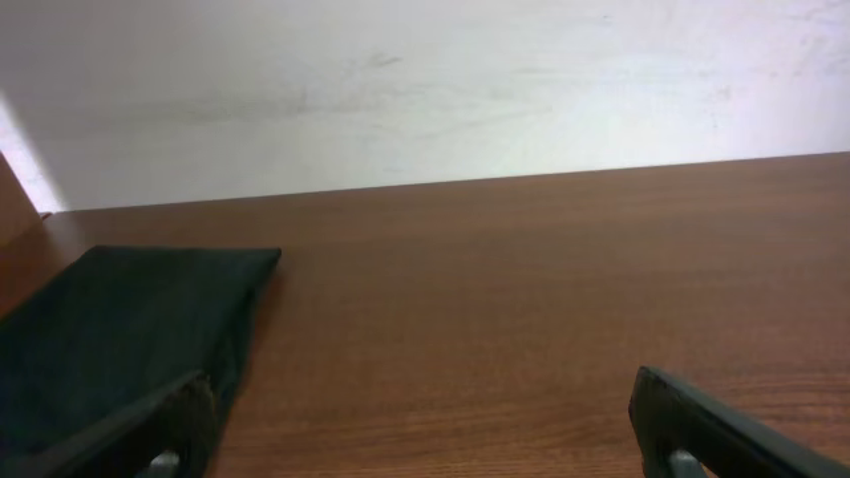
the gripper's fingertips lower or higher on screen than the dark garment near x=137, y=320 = Lower
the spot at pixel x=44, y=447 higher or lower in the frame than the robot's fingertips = Lower
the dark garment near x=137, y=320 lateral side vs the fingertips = Left
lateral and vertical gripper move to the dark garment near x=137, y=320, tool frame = Left by 244 millimeters, then down by 148 millimeters
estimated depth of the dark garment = 361 millimeters
